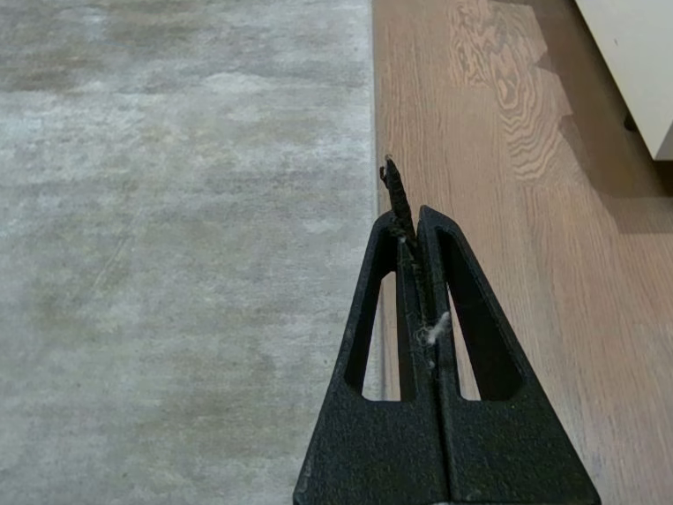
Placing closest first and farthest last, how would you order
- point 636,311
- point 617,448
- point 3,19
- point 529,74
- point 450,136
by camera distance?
point 617,448 → point 636,311 → point 450,136 → point 529,74 → point 3,19

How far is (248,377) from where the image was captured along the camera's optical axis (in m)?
0.845

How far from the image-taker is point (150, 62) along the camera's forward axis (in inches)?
54.29

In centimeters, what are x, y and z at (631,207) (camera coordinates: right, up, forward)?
(54.1, 8.1, 102.4)

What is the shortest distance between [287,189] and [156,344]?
0.373 m

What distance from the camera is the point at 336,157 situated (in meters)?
1.140

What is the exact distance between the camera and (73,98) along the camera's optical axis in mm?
1300

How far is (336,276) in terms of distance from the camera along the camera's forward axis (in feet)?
3.115

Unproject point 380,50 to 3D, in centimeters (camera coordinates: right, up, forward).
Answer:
(10.8, 48.4, 138.0)

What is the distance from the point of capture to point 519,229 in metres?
1.004

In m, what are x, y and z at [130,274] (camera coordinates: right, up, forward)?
(-0.346, -0.037, 0.984)

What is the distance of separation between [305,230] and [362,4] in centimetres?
79.2

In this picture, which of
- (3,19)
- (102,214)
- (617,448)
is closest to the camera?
(617,448)

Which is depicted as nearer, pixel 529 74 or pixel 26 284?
pixel 26 284

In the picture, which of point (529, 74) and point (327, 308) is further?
point (529, 74)

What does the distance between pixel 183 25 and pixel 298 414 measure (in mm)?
1100

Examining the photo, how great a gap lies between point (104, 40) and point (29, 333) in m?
0.842

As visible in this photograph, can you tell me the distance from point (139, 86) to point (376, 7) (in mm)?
642

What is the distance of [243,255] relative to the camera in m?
0.994

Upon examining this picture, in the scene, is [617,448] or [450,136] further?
[450,136]

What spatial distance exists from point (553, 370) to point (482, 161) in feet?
1.512

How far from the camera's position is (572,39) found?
1.383 metres

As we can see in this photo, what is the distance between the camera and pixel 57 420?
82.7cm
